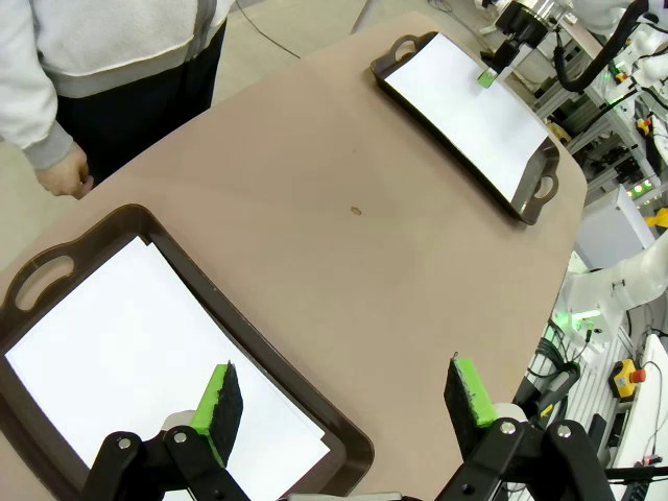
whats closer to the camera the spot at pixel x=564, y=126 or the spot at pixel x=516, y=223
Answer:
the spot at pixel x=516, y=223
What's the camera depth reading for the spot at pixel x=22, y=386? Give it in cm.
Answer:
27.7 centimeters
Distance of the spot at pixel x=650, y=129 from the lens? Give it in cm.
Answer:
154.4 centimeters
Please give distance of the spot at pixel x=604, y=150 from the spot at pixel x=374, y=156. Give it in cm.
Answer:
222.8 centimeters
